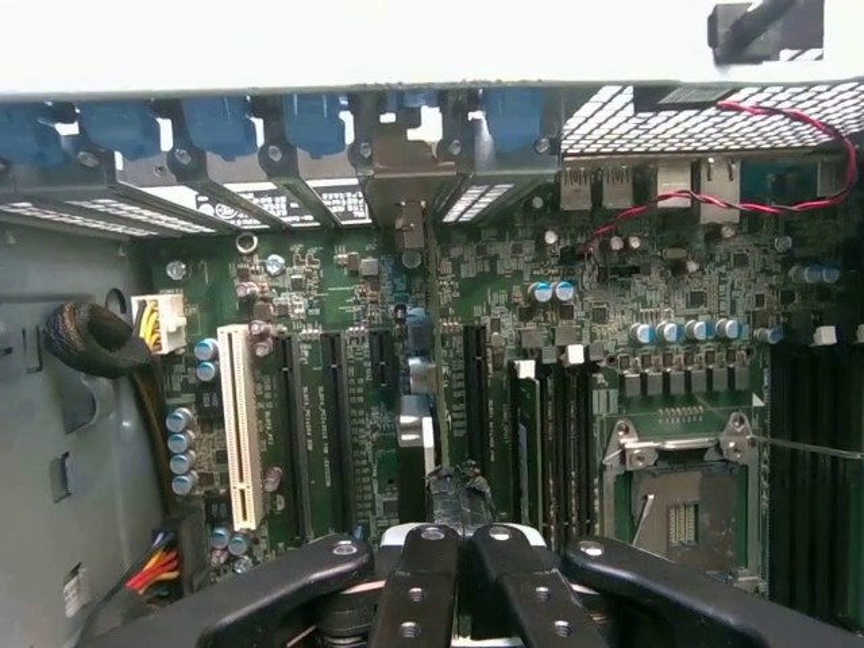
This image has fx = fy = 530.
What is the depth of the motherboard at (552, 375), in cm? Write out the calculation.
Actual size: about 27.5 cm
Endpoints: (162, 366), (768, 381)
Apparent size = sqrt((768 - 162)^2 + (381 - 366)^2) = 606 px
Distance from the camera = focal length * actual size / apparent size = 530 * 27.5 / 606 = 24.1 cm
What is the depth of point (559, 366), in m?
0.233
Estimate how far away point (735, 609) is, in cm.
8.2
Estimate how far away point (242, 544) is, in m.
0.230
